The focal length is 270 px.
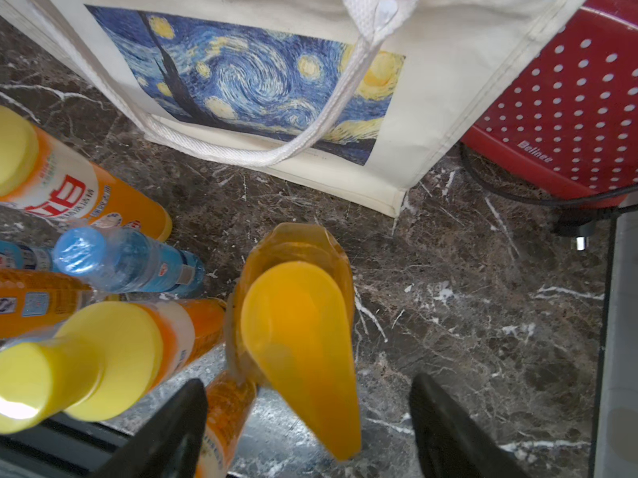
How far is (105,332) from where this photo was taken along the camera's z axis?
0.124 meters

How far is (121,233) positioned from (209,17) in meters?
0.156

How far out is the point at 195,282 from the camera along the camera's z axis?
1.030ft

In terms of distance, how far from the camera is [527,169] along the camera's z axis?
36.6 centimetres

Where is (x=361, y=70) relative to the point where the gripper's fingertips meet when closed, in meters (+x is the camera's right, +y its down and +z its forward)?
(0.030, -0.150, 0.075)

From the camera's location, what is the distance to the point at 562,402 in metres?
0.342

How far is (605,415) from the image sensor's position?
37.7 centimetres

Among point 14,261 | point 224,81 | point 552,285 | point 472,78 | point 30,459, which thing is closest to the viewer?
point 472,78

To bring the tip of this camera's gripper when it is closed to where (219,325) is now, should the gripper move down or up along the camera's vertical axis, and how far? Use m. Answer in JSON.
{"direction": "down", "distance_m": 0.027}

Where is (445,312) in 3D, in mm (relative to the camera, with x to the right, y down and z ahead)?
(161, 87, 350)

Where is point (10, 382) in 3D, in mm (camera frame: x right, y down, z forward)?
(-108, 47, 89)

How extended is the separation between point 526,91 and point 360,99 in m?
0.210

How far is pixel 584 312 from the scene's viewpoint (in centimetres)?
36.6

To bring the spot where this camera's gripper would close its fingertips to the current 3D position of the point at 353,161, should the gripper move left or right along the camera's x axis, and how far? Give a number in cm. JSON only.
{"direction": "right", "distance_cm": 4.3}

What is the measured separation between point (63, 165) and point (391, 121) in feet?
0.799

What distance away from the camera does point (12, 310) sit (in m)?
0.193

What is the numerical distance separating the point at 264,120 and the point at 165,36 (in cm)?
9.3

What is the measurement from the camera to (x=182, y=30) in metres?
0.193

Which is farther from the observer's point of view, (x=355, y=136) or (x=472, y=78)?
(x=355, y=136)

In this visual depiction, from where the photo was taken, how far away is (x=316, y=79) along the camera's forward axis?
0.204 meters

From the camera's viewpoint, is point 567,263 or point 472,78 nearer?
point 472,78

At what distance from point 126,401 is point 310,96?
0.726 feet

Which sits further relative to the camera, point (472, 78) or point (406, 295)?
point (406, 295)

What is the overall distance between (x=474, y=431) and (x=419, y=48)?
0.184 m

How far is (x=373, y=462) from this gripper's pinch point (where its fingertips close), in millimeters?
294

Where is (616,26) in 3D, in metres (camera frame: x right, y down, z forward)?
(0.238, -0.159, 0.223)

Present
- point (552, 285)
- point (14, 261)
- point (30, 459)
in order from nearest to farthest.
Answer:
point (14, 261)
point (30, 459)
point (552, 285)
